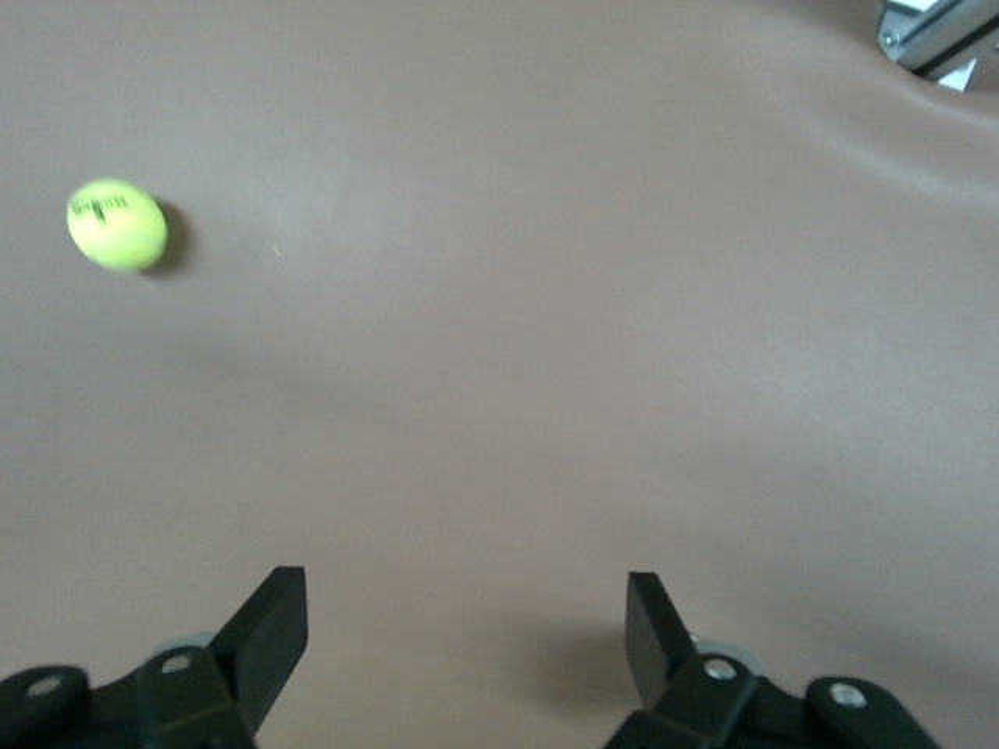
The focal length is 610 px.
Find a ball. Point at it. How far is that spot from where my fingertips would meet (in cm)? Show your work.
Where the fingertips would meet: pixel (466, 609), depth ≈ 16.4 cm
Ball: pixel (116, 222), depth ≈ 46.9 cm
Ahead = object depth - fingertip depth = 46.9 - 16.4 = 30.5 cm
Right of the fingertips ≈ -29.3 cm
Down from the fingertips ≈ -18.7 cm
Straight-line distance = sqrt(ahead^2 + right^2 + down^2) = sqrt(30.5^2 + (-29.3)^2 + (-18.7)^2) = 46.2 cm
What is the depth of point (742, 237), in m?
0.501
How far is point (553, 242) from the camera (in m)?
0.510
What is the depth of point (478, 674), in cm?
54.8
